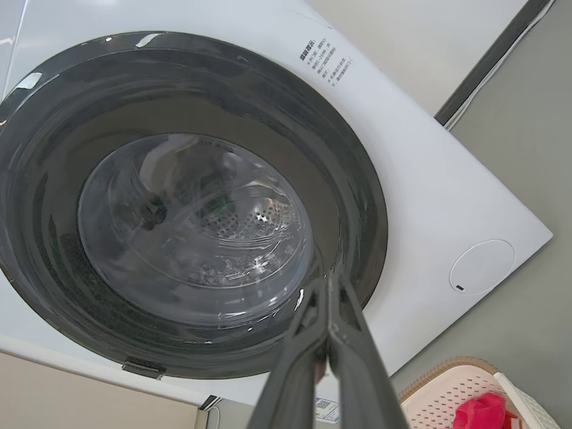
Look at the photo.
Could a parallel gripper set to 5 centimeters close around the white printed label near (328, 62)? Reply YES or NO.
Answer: YES
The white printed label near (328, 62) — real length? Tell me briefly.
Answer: Roughly 4.8 centimeters at its longest.
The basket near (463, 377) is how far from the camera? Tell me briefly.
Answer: Roughly 41.4 centimeters from the viewpoint.
